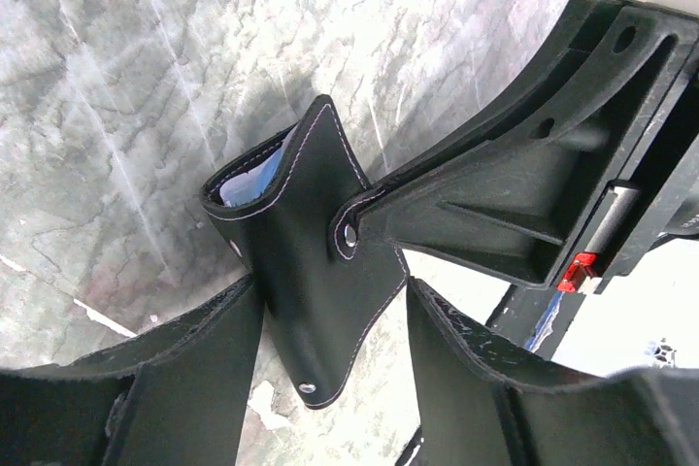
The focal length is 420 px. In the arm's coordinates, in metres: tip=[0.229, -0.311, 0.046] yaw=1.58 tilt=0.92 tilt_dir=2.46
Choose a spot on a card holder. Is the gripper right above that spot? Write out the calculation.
Card holder: at (329, 285)
Where the gripper would land: (323, 279)
Error right in the picture ≈ 0.005 m
Error up in the picture ≈ -0.005 m
Picture right, in the arm's axes = (cos(yaw), sin(yaw)) = (cos(1.58), sin(1.58)) = (-0.009, 1.000)
Picture up, in the arm's axes = (-sin(yaw), cos(yaw)) = (-1.000, -0.009)
Move = error right · picture right + error up · picture up = 0.005 · (-0.009, 1.000) + (-0.005) · (-1.000, -0.009) = (0.005, 0.005) m
Goal = tip + move = (0.229, -0.311) + (0.005, 0.005) = (0.234, -0.306) m
Distance to move = √(0.005² + 0.005²) = 0.007 m
Lined up (within 0.02 m)? 0.007 < 0.02, so yes
